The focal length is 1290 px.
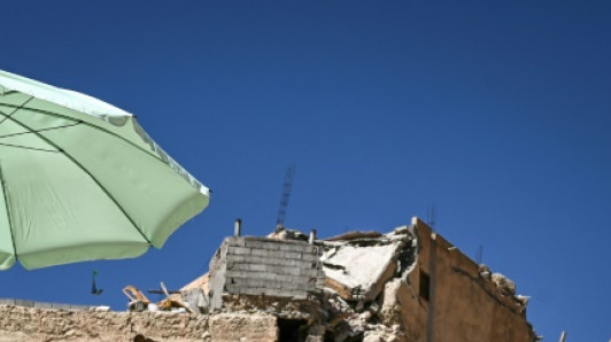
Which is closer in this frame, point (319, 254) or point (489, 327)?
point (319, 254)

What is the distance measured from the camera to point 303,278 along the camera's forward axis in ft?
71.8

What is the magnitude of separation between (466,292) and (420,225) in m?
2.14

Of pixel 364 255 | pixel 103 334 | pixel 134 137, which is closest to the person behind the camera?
pixel 134 137

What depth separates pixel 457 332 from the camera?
2497 cm

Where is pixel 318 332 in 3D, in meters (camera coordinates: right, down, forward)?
(0.22, 2.67, 21.29)

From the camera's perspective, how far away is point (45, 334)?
19.9 meters

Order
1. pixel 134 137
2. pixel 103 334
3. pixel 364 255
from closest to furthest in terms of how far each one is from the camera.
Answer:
1. pixel 134 137
2. pixel 103 334
3. pixel 364 255

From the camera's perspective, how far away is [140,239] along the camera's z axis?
7.98m

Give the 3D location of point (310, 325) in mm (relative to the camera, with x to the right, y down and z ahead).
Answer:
(87, 2571, 21387)

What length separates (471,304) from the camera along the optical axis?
25.7 m

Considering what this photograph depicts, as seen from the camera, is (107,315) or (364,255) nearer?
(107,315)

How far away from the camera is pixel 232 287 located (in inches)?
854

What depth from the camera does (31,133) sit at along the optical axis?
7.76 meters

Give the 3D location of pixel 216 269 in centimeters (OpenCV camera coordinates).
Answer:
(-158, 174, 2275)

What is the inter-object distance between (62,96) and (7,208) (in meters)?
1.57

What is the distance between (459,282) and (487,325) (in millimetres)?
1534

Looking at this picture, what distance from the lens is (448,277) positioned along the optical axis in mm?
24954

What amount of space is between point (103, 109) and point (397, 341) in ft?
52.6

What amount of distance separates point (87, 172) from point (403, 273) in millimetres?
16017

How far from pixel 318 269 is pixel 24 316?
5.15 metres

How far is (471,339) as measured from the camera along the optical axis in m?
25.5

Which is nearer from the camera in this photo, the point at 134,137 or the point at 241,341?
the point at 134,137
